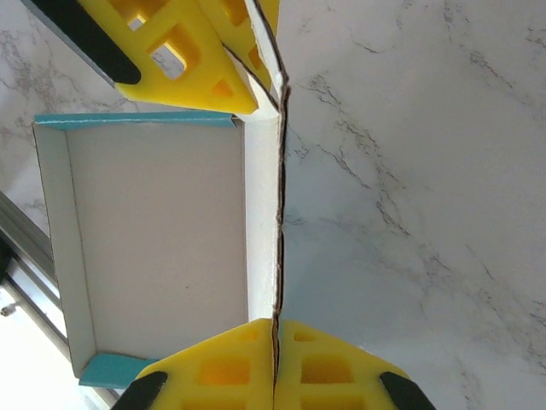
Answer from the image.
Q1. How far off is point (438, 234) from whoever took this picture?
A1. Depth: 0.212 metres.

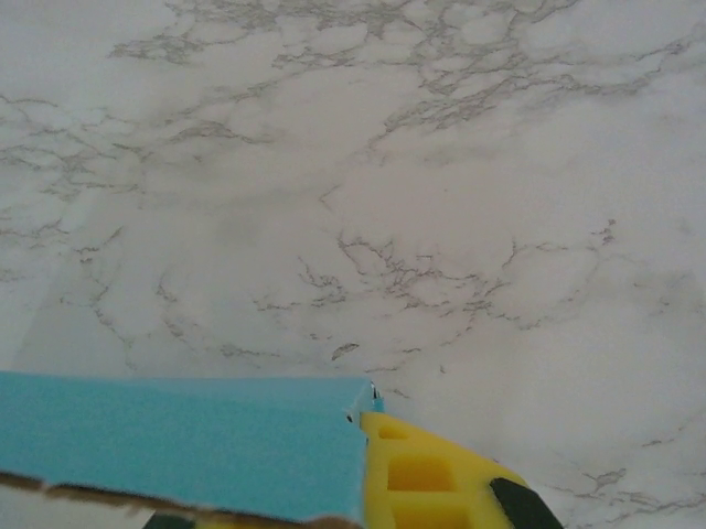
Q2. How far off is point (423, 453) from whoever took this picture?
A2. Depth: 0.072 metres.

